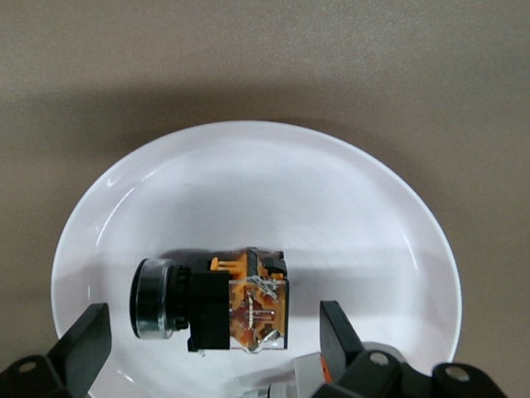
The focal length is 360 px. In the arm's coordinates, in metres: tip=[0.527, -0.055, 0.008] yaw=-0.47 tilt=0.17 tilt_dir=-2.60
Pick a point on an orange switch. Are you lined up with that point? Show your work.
Orange switch: pixel (213, 302)
Where the gripper would land: (214, 308)
Error right in the picture ≈ 0.001 m
Error up in the picture ≈ 0.007 m
Picture right, in the arm's axes = (cos(yaw), sin(yaw)) = (cos(-0.47), sin(-0.47)) = (0.892, -0.453)
Picture up, in the arm's axes = (-sin(yaw), cos(yaw)) = (0.453, 0.892)
Move = error right * picture right + error up * picture up = 0.001 * (0.892, -0.453) + 0.007 * (0.453, 0.892) = (0.004, 0.006) m
Target = tip + move = (0.527, -0.055) + (0.004, 0.006) = (0.531, -0.049) m
Length of the move = sqrt(0.004^2 + 0.006^2) = 0.007 m
Lined up (within 0.02 m)? 0.007 < 0.02, so yes
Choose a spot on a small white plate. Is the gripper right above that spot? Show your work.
Small white plate: pixel (264, 178)
Where the gripper would land: (214, 308)
Error right in the picture ≈ 0.022 m
Error up in the picture ≈ 0.057 m
Picture right, in the arm's axes = (cos(yaw), sin(yaw)) = (cos(-0.47), sin(-0.47)) = (0.892, -0.453)
Picture up, in the arm's axes = (-sin(yaw), cos(yaw)) = (0.453, 0.892)
Move = error right * picture right + error up * picture up = 0.022 * (0.892, -0.453) + 0.057 * (0.453, 0.892) = (0.045, 0.041) m
Target = tip + move = (0.527, -0.055) + (0.045, 0.041) = (0.572, -0.014) m
Length of the move = sqrt(0.045^2 + 0.041^2) = 0.061 m
Lined up (within 0.02 m)? 0.061 >= 0.02, so no
